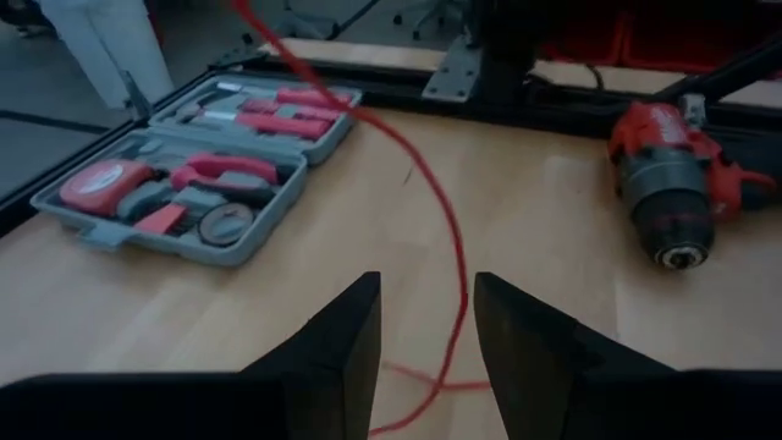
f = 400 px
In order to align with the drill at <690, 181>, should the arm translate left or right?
right
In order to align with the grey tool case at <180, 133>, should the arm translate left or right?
left
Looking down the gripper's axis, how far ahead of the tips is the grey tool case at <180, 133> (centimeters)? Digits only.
30.3
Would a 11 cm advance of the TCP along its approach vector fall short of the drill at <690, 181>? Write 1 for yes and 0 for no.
1
